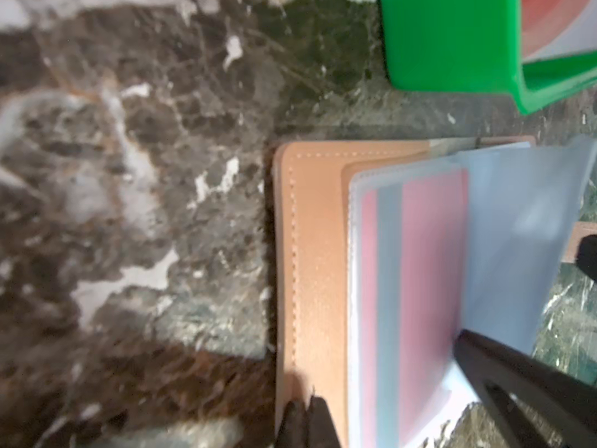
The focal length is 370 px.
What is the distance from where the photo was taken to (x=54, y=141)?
0.060 m

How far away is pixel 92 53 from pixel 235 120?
1.11 inches

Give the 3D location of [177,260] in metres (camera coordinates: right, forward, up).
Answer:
(-0.024, 0.075, -0.007)

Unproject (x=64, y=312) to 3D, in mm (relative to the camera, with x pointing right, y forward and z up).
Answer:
(-39, 64, -14)

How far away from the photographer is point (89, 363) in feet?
0.221

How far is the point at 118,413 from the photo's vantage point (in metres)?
0.072

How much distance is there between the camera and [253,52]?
0.080m

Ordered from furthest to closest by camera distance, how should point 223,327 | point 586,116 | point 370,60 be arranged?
point 586,116 > point 370,60 > point 223,327

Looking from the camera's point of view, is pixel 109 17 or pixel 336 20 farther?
pixel 336 20

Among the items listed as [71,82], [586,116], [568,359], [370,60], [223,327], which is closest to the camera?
[71,82]

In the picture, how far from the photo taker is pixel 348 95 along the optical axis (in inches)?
4.00

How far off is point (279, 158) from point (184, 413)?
5.5 centimetres

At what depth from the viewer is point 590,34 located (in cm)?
9.9

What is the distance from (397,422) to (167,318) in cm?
9.0

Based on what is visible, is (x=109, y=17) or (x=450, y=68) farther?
(x=450, y=68)

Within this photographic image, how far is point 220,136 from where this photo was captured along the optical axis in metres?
0.078

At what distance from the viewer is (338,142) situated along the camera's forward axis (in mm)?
96

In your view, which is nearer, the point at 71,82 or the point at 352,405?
the point at 71,82

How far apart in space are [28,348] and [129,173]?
31 mm

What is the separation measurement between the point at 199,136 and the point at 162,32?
0.061ft

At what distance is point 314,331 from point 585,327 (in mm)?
312

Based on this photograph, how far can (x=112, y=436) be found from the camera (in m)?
0.072

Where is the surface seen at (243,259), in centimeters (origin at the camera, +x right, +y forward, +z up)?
(-1.3, 8.5, -0.7)
